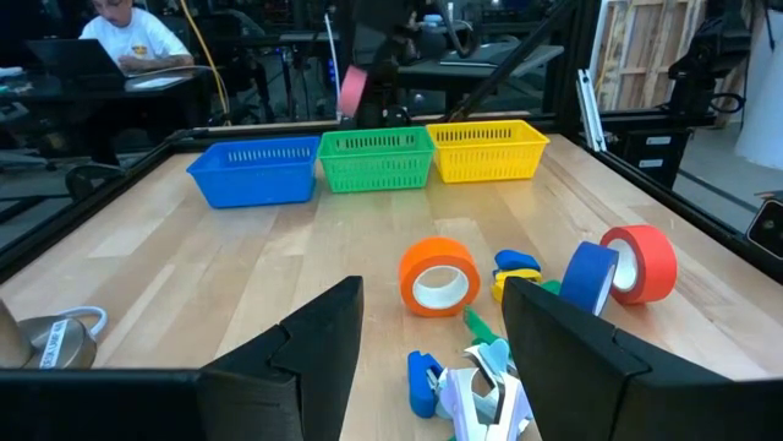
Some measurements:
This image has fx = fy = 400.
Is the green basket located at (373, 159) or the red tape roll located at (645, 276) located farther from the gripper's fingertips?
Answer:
the green basket
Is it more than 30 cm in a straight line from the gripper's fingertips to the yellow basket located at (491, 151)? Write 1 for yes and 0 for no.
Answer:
1
